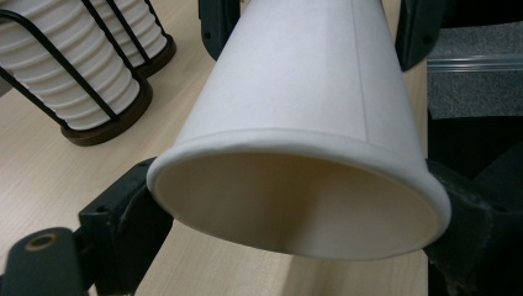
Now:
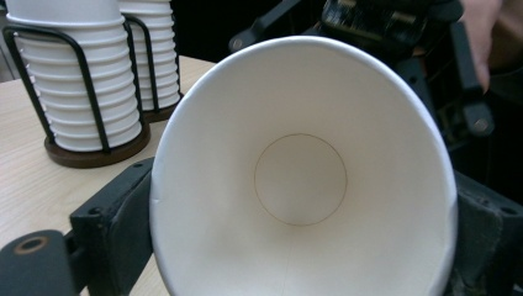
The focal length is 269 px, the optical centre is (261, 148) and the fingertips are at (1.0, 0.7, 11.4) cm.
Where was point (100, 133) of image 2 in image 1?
[100, 104]
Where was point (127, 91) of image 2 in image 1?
[104, 52]
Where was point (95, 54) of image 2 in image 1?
[47, 22]
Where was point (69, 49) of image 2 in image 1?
[18, 26]
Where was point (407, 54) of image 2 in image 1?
out of view
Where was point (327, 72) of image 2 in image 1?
out of view
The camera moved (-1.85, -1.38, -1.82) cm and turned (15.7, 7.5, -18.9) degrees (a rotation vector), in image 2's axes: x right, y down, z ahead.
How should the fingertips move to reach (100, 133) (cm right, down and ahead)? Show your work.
Match in image 1: (100, 104)
Lens distortion: small
Without the rotation = (100, 104) rotated by (-15.7, -7.5, 18.9) degrees = (68, 118)
Parallax in x = 68 − 100 = -32 px
Pixels from centre = 68 − 261 = -193 px
Depth = (focal length × move right − pixels from centre × move ahead) / parallax = (269 × (-1.85) − (-193) × (-1.82)) / (-32) = (-497.65 − 351.26) / (-32) = -848.91 / (-32) = 26.5 cm
Right of the camera ≈ -16.0 cm
Down from the camera ≈ -1.4 cm
Offset = (right, down, depth) − fingertips = (-16.0, -1.4, 26.5) − (1.0, 0.7, 11.4) = (-17.0, -2.1, 15.1) cm
Would closing now pinch that exact spot? no
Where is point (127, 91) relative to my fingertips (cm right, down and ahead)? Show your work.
Match in image 1: (104, 52)
Lens distortion: small
Without the rotation = (104, 52) rotated by (-15.7, -7.5, 18.9) degrees = (98, 74)
Parallax in x = 98 − 127 = -29 px
Pixels from centre = 98 − 261 = -163 px
Depth = (focal length × move right − pixels from centre × move ahead) / parallax = (269 × (-1.85) − (-163) × (-1.82)) / (-29) = (-497.65 − 296.66) / (-29) = -794.31 / (-29) = 27.4 cm
Right of the camera ≈ -13.8 cm
Down from the camera ≈ -5.8 cm
Offset = (right, down, depth) − fingertips = (-13.8, -5.8, 27.4) − (1.0, 0.7, 11.4) = (-14.8, -6.5, 16.0) cm
Would closing now pinch that exact spot? no
